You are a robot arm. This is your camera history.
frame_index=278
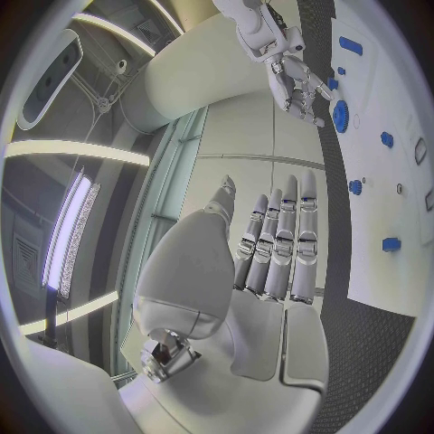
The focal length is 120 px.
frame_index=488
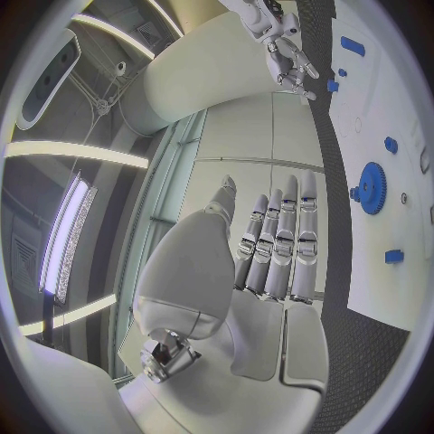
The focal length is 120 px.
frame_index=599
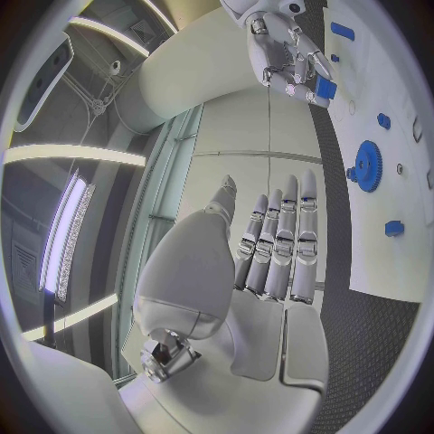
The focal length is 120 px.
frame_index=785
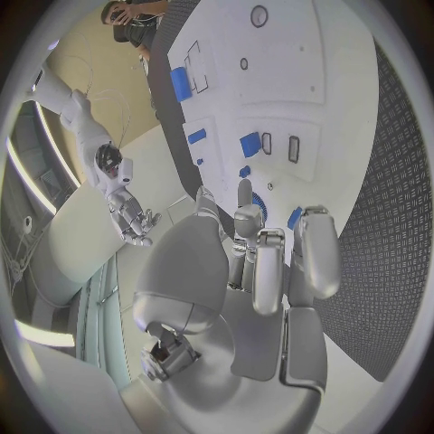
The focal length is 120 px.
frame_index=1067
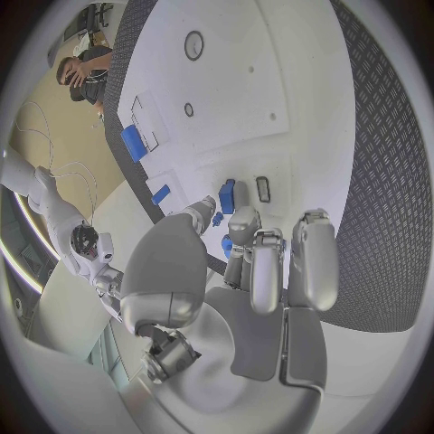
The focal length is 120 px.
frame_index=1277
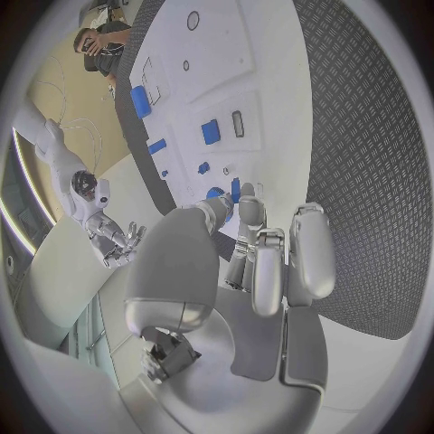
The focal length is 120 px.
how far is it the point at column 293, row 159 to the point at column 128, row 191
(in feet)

5.4

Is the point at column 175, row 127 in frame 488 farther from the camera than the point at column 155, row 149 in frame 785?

yes

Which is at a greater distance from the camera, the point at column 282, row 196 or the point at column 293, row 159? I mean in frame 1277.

point at column 282, row 196

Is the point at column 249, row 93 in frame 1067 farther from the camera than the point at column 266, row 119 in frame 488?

no

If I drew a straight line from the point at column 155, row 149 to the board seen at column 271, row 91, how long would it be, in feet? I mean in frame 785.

5.1

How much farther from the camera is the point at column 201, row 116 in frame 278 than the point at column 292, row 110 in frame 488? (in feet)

3.3

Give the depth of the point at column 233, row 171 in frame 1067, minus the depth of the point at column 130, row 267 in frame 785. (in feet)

-3.5

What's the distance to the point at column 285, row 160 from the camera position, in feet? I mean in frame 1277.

0.4

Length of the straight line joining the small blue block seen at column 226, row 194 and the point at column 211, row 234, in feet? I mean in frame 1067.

0.5

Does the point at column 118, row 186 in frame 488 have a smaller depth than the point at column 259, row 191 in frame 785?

no

